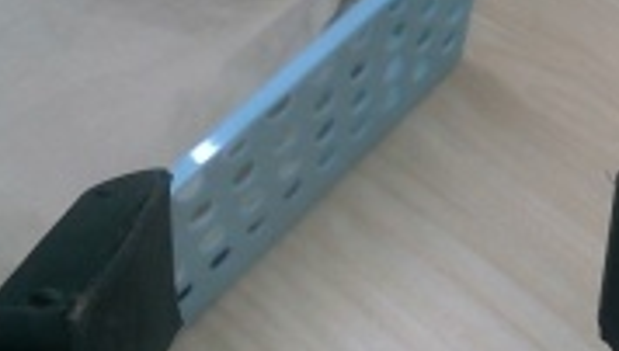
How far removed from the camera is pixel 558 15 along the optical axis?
0.921ft

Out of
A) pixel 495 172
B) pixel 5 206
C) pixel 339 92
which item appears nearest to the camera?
pixel 339 92

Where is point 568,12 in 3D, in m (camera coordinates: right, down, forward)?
(0.097, -0.061, 0.281)

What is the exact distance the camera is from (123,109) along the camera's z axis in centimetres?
24.8

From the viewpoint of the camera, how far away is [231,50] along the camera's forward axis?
0.831 feet

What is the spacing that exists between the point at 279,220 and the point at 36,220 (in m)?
0.073

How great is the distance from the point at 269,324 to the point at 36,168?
0.088 meters

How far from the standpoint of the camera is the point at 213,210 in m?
0.193

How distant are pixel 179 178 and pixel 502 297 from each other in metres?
0.116

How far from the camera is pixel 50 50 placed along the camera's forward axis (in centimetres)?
25.2

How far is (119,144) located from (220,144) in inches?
3.46

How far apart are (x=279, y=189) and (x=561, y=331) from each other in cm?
9.3

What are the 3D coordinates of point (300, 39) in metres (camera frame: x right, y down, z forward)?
(-0.003, -0.043, 0.242)

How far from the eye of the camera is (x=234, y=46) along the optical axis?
253 millimetres

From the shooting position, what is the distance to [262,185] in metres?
0.206

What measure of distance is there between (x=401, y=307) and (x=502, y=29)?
0.115 meters

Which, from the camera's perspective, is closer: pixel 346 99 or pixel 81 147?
pixel 346 99

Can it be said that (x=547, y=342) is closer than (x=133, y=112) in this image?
Yes

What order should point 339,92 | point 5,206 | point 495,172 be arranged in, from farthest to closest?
point 495,172 → point 5,206 → point 339,92

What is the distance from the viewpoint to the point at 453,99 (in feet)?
0.874

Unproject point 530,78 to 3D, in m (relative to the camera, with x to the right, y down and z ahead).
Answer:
(0.079, -0.035, 0.268)

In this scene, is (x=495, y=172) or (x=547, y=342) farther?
(x=495, y=172)

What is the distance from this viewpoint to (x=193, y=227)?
19.0 centimetres
